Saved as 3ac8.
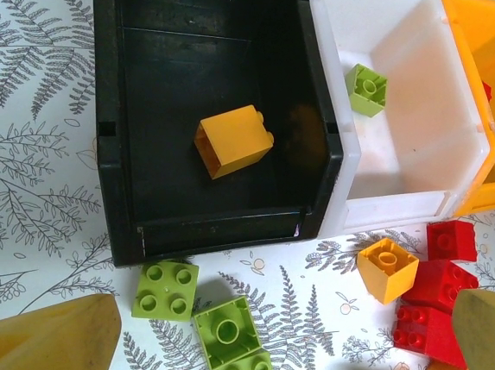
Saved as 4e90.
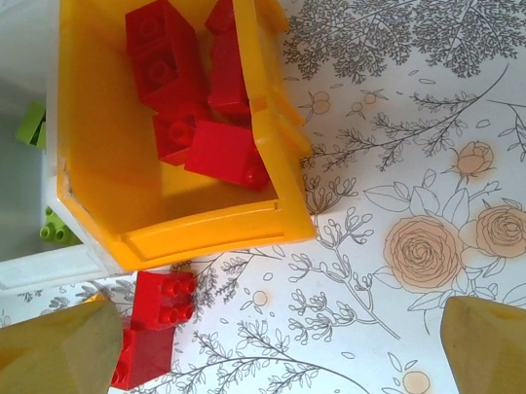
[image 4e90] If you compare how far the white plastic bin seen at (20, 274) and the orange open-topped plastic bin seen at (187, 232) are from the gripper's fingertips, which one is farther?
white plastic bin
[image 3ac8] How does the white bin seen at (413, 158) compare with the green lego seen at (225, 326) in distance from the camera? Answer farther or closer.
farther
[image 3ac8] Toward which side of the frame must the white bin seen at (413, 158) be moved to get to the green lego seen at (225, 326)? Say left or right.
left
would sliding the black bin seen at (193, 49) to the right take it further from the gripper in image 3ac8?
No
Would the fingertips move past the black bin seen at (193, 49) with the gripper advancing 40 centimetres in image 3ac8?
Yes
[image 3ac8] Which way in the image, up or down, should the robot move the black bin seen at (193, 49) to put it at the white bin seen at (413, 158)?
down
